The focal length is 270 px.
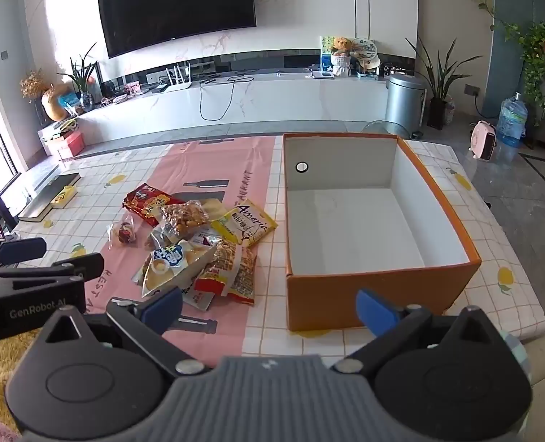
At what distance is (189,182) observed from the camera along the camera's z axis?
0.580 m

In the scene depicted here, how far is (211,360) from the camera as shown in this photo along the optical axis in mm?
288

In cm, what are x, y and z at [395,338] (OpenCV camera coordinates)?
(3.5, 3.3, 6.6)

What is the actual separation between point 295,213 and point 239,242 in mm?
123

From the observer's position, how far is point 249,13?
144.7 centimetres

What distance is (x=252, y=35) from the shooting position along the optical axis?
64.82 inches

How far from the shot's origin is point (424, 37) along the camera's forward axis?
4.893 feet

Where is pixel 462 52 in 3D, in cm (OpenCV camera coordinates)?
(158.1, -140.5, 148.9)

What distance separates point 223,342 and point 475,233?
473 millimetres

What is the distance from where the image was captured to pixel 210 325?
326 millimetres

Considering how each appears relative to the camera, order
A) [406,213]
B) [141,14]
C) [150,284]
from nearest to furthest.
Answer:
[150,284] → [406,213] → [141,14]

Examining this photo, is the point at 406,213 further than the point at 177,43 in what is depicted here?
No

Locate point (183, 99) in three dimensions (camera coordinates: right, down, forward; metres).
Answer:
(-0.641, -0.885, 1.752)

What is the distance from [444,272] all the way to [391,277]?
64 millimetres

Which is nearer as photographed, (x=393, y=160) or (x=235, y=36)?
(x=393, y=160)

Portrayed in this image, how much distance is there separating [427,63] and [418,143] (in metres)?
1.594

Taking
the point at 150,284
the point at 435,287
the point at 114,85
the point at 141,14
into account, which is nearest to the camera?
the point at 435,287

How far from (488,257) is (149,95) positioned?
2.153 meters

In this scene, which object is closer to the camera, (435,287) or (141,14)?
(435,287)

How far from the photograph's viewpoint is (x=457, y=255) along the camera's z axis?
0.278m

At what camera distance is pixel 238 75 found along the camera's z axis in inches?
71.82

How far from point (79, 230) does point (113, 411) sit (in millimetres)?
603

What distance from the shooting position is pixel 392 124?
1.654 meters
